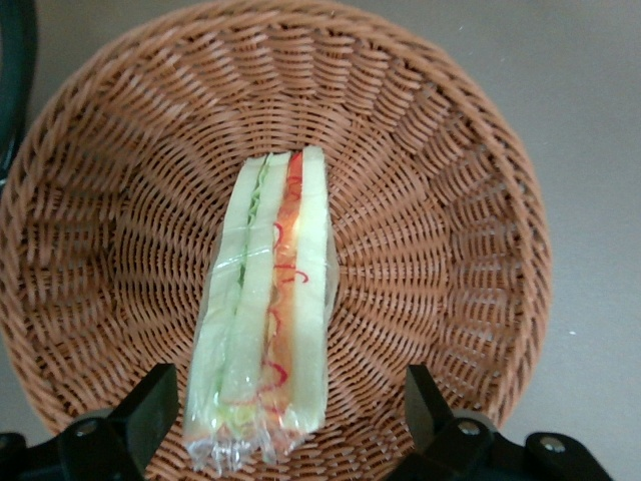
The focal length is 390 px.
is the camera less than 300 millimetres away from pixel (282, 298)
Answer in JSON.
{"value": true}
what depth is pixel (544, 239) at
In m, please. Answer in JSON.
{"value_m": 0.198}
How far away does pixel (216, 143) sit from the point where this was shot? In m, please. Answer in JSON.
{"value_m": 0.232}
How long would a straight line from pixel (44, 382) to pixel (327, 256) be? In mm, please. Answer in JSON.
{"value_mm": 171}
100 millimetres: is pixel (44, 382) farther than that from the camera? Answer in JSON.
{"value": true}
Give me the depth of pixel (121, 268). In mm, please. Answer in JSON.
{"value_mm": 244}
